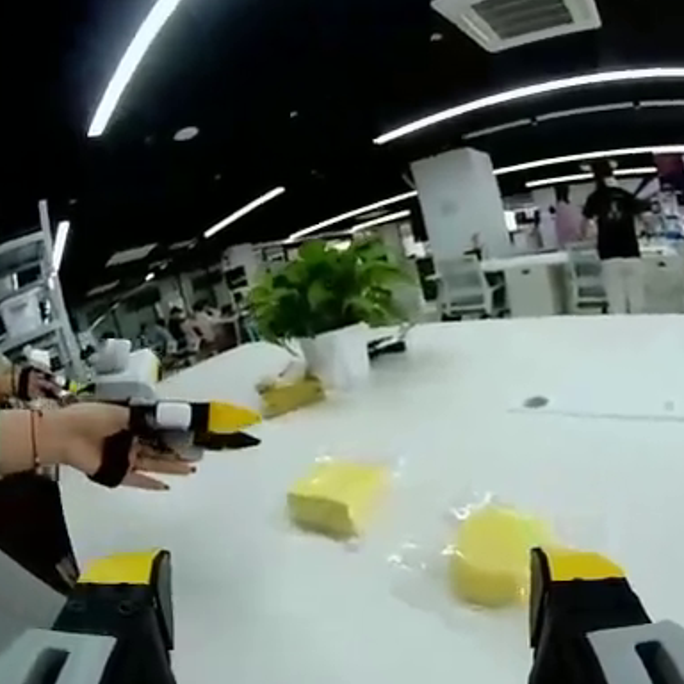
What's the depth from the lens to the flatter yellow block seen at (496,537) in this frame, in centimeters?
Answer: About 25.6 cm.
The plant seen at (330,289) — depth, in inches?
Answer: About 29.5 in.
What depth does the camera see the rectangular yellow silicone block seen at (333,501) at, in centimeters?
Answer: About 36.0 cm.
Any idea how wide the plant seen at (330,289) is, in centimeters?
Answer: About 18.9 cm.
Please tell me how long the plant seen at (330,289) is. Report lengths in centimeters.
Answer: About 34.9 cm.
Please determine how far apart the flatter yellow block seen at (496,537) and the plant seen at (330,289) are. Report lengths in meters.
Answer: About 0.605 m.
